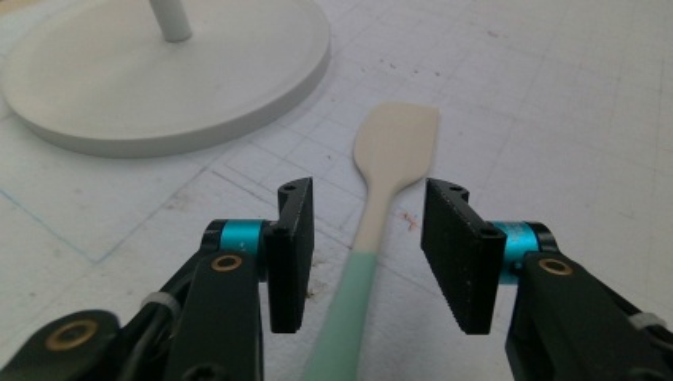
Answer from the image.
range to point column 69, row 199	16.0 cm
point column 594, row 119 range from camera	20.0 cm
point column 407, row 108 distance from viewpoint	20.4 cm
